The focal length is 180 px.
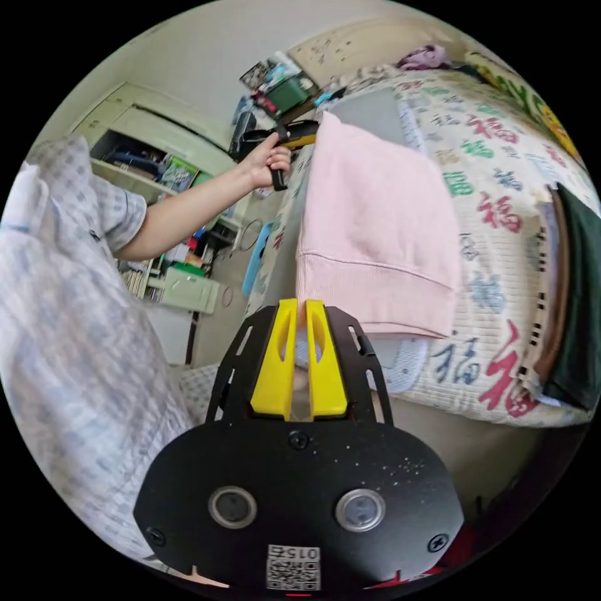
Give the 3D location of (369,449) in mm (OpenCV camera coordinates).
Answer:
(20, 43, 41)

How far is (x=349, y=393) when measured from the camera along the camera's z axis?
0.06m

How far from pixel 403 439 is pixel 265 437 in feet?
0.14

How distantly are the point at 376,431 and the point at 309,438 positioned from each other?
0.02 meters

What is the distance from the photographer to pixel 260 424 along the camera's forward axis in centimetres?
4.9

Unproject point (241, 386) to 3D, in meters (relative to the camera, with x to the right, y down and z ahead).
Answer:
(-0.025, 0.032, 0.065)

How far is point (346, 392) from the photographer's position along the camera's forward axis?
0.213ft

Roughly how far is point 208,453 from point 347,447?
0.04 m

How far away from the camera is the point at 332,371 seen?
7.3cm

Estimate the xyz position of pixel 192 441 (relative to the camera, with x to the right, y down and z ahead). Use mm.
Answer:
(-36, 43, 41)

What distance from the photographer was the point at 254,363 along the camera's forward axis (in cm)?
7.5

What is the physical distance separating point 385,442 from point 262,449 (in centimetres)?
3.8

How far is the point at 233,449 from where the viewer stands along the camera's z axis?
0.134 ft

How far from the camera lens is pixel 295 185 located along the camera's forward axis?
730 mm

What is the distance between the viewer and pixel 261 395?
0.06 meters

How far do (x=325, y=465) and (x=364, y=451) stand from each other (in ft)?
0.04

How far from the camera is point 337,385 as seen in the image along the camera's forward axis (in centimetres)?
6.7

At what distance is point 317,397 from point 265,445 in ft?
0.09
